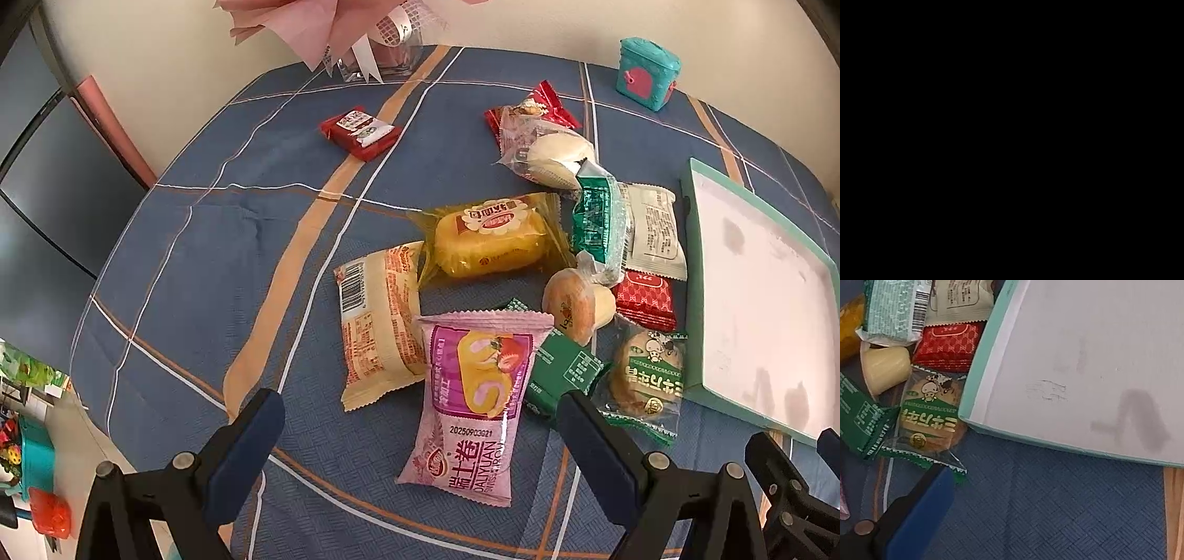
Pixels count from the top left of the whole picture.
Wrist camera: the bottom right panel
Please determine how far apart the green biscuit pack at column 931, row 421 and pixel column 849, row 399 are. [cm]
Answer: Just about 8.0 cm.
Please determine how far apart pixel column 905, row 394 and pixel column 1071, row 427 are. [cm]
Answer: Just about 11.9 cm.
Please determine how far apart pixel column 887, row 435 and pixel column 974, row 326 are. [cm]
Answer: Just about 11.0 cm.
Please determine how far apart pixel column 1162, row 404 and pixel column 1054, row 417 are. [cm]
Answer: Just about 7.3 cm.
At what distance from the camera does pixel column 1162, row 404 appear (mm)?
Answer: It's roughly 172 mm from the lens.
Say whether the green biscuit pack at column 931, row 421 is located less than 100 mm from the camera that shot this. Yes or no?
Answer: no
